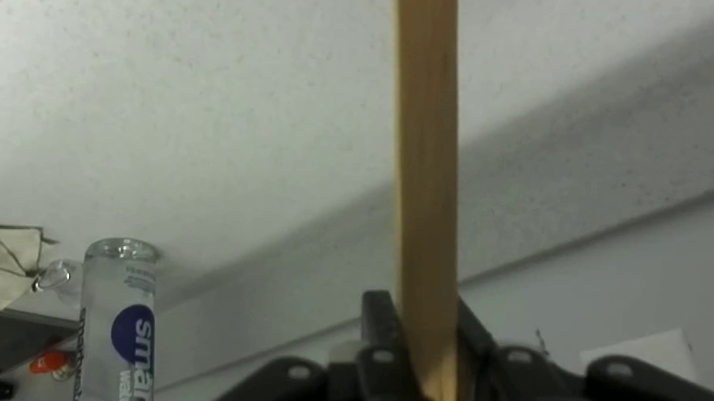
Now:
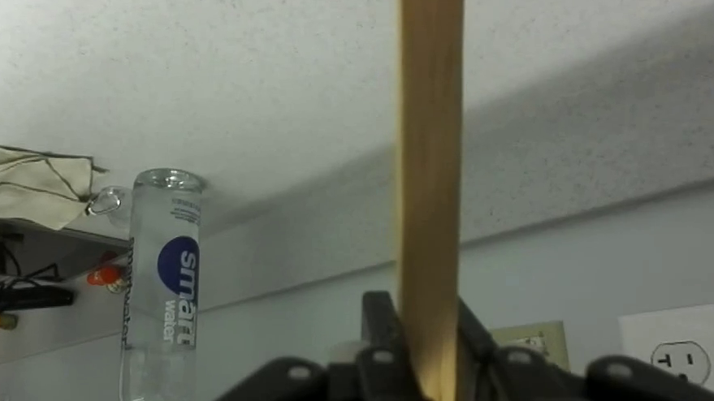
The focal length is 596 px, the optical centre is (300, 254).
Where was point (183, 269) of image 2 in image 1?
[138, 338]
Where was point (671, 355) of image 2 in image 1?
hidden
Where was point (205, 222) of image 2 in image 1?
[159, 293]
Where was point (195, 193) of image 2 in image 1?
[149, 263]
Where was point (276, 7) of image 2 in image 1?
[232, 66]
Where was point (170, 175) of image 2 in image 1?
[122, 245]
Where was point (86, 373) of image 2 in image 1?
out of view
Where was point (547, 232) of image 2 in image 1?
[501, 278]
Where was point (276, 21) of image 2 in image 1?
[232, 80]
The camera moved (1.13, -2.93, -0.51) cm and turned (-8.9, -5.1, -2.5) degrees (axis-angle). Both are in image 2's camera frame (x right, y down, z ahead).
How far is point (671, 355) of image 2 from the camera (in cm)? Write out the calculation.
Match in image 1: hidden, so can't triangulate
Depth by eye ≈ 39.8 cm
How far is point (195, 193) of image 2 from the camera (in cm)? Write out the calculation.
Match in image 1: (149, 263)
Lens distortion: small
Corrected for the turn = (149, 263) rotated by (8.9, 5.1, 2.5) degrees = (205, 165)
Shift in y = 165 - 193 = -28 px
Pixels from centre = 165 - 254 = -89 px
Depth = (focal length · move down - pixels from centre · move ahead) / shift = (596 · (-2.93) - (-89) · (-0.51)) / (-28) = (-1746.28 - 45.39) / (-28) = -1791.67 / (-28) = 64.0 cm
